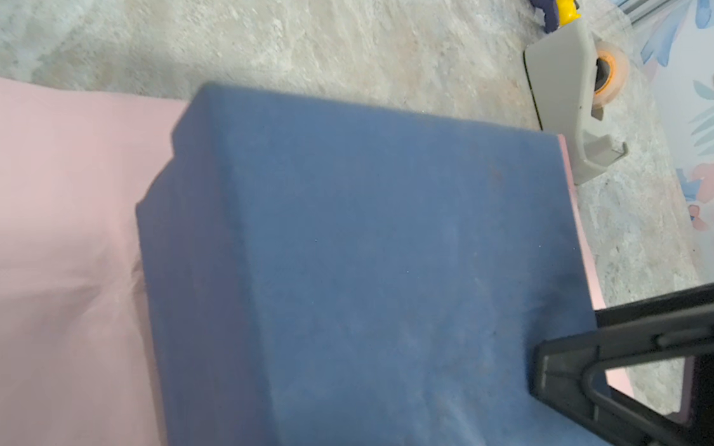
Prompt: Say whether the spot at pixel (653, 125) sits closer to the lens than the spot at pixel (373, 332) does.
Response: no

Prompt: Need depth of the spot at pixel (217, 48) from the camera.
Response: 7.7 in

Prompt: What depth does the camera see the spot at pixel (263, 224) at?
Response: 3.2 in

Prompt: Identify whichever of the spot at pixel (634, 171) and the spot at pixel (664, 346) lies farther from the camera.
Response: the spot at pixel (634, 171)

Prompt: How far from the camera would you say the spot at pixel (515, 105) is?
Response: 14.3 in

Prompt: Could you work out the distance between the spot at pixel (217, 48) and the spot at pixel (664, 346)?
Response: 7.7 in

